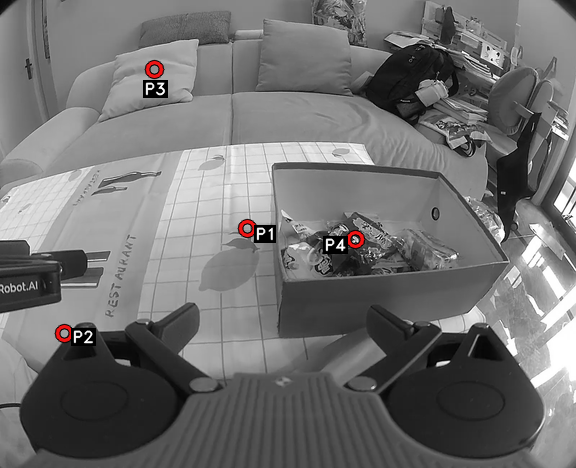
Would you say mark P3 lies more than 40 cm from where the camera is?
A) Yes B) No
A)
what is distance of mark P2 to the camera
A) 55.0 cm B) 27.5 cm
B)
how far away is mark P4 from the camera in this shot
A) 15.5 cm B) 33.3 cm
B)
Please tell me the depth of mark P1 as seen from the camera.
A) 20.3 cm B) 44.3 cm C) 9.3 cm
B)
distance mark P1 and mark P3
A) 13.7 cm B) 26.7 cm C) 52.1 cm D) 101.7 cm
D)
